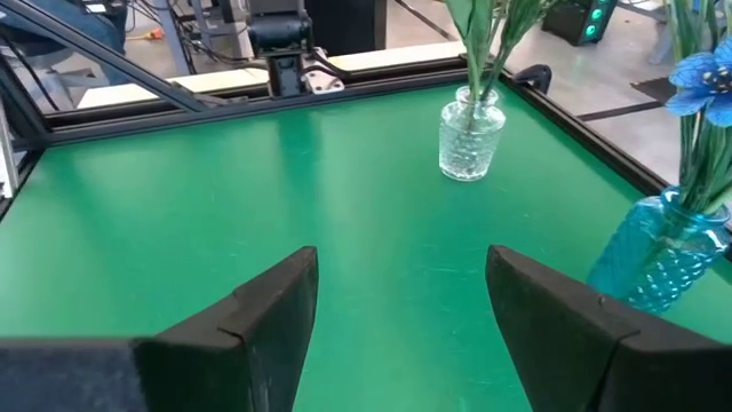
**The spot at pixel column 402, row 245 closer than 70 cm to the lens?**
Yes.

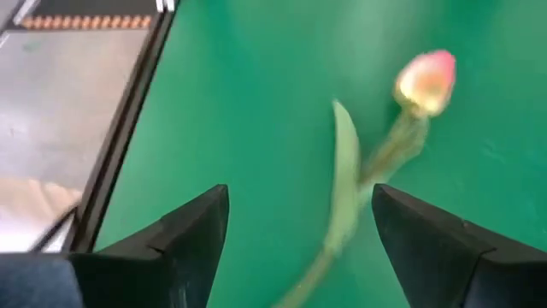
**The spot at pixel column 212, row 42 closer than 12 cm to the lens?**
No.

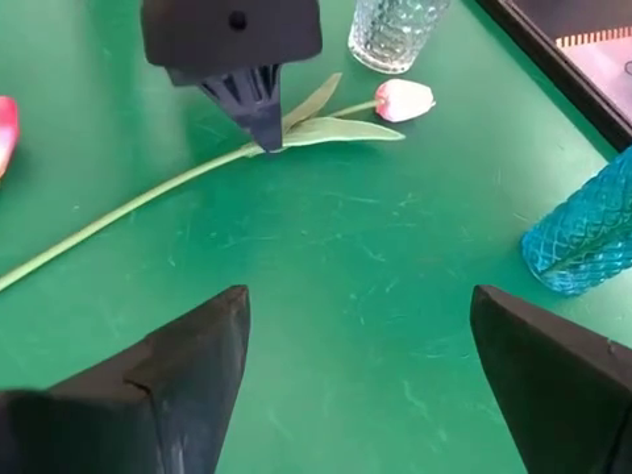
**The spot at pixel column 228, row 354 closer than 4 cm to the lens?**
No.

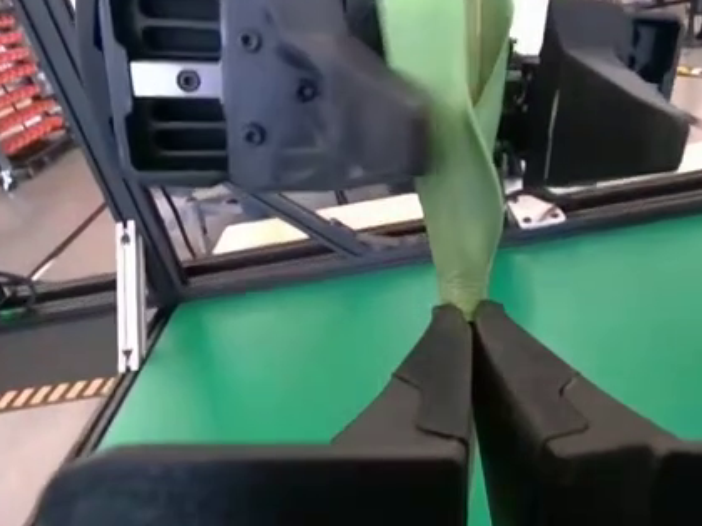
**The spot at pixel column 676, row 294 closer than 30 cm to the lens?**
No.

